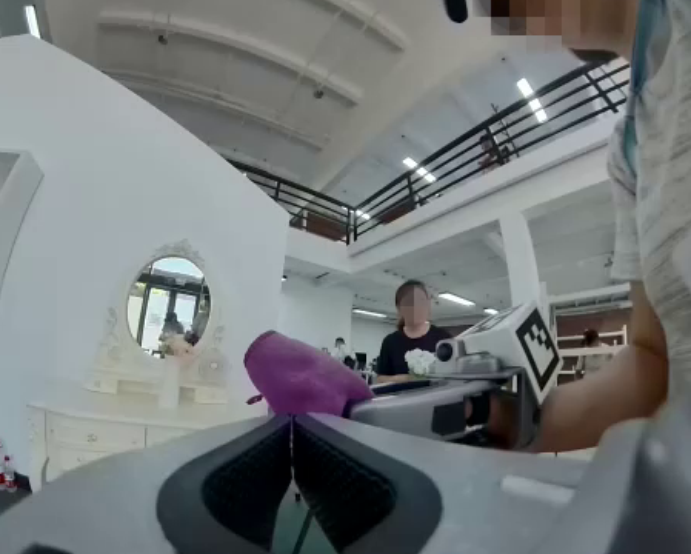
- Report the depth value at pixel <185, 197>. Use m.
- Relative to the camera, pixel <185, 197> sits at a depth of 1.126 m.
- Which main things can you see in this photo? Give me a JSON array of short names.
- ["gripper jaws", "purple object", "handheld device with a black-and-white square marker", "person's arm", "woman in the background", "white flowers", "dressing table", "mirror", "vase", "upper-level railing", "ceiling lights", "white wall"]
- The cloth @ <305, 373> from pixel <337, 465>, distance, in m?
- A string stretched from the cloth @ <305, 373> to pixel <337, 465> would measure 0.067 m.
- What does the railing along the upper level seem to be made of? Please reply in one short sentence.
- It seems to be made of dark-painted metal.
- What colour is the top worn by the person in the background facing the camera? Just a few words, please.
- Black or very dark
